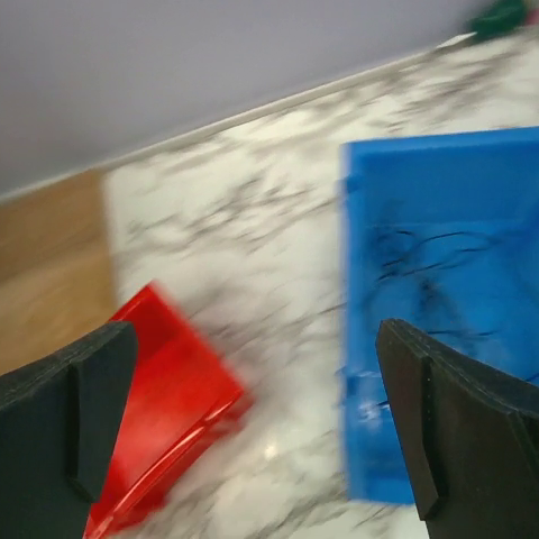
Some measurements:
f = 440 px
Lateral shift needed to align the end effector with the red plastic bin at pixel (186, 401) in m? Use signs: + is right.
-0.069

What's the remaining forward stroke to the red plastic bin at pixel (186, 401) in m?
0.081

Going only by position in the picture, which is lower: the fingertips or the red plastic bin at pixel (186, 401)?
the red plastic bin at pixel (186, 401)

